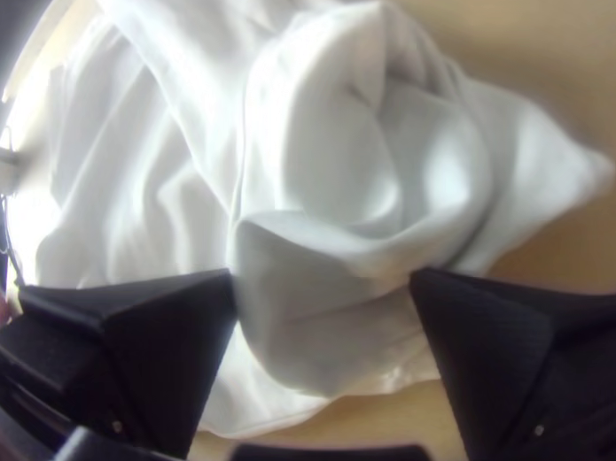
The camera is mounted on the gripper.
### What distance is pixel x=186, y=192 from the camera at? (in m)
About 0.18 m.

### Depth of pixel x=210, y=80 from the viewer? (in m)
About 0.17 m.

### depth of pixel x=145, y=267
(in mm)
About 189 mm.

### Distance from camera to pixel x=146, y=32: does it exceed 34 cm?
No.

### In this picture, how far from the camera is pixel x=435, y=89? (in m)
About 0.13 m.

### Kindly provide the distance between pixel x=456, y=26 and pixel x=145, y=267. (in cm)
About 27 cm.

